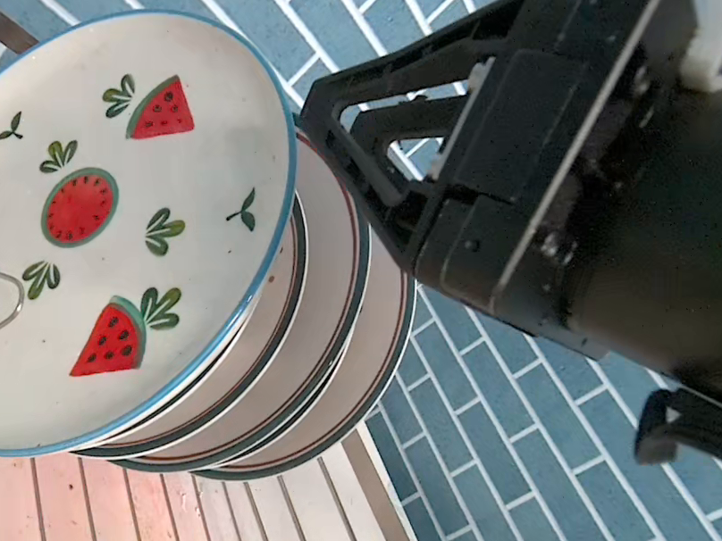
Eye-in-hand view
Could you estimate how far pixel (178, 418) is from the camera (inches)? 9.8in.
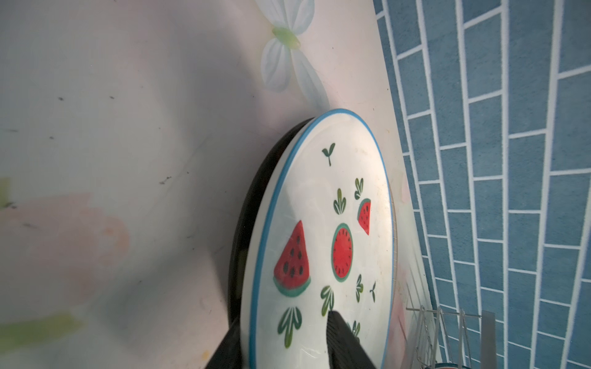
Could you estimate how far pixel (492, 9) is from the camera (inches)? 10.0in.
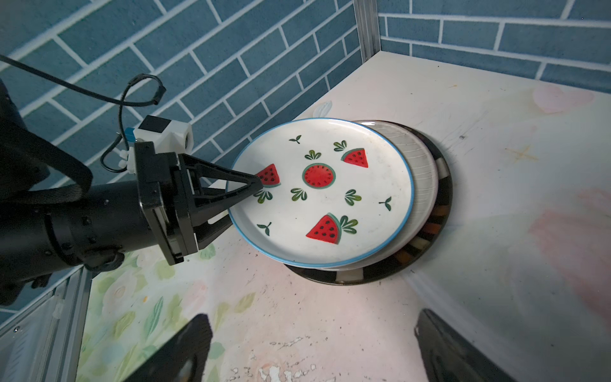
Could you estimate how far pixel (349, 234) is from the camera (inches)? 8.3in.
